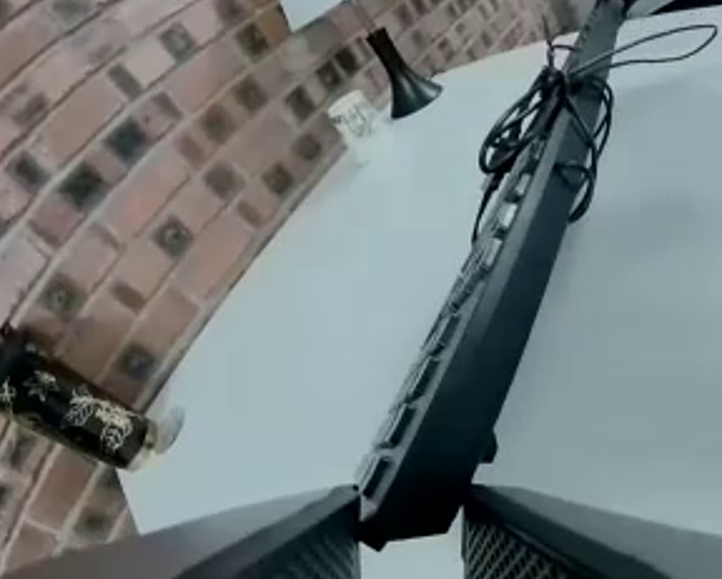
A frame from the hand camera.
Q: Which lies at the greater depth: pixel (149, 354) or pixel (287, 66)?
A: pixel (287, 66)
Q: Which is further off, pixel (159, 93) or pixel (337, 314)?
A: pixel (159, 93)
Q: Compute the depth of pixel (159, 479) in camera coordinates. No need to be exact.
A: about 0.35 m
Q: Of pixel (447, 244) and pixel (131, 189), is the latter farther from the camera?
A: yes
